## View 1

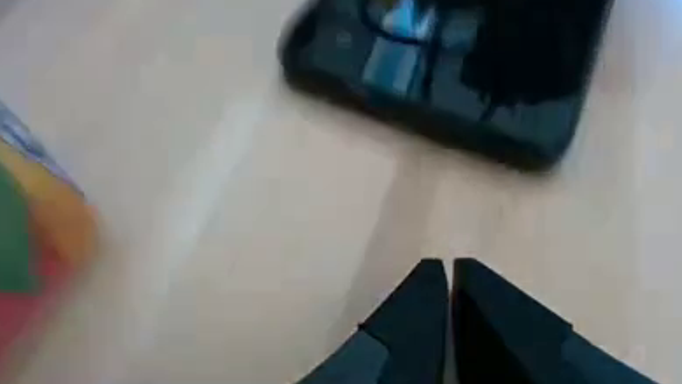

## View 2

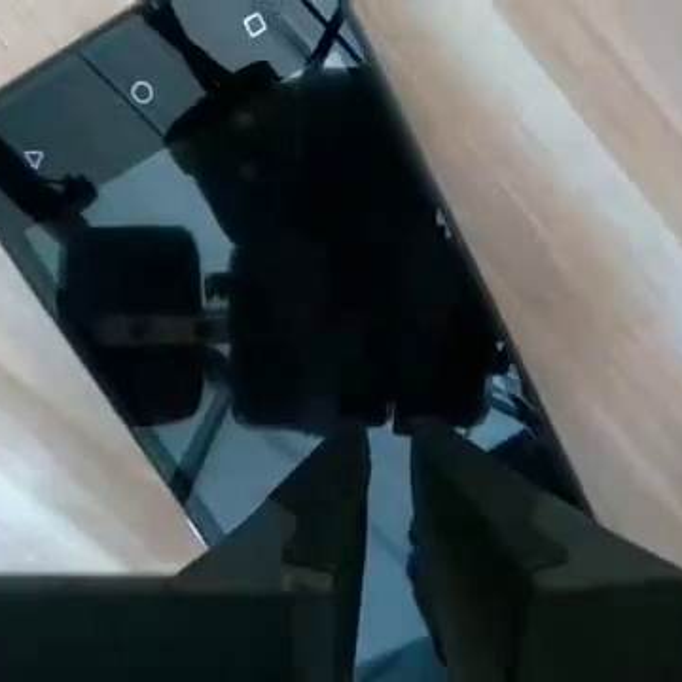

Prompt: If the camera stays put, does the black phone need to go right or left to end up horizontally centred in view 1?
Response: left

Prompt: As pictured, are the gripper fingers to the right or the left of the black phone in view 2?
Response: right

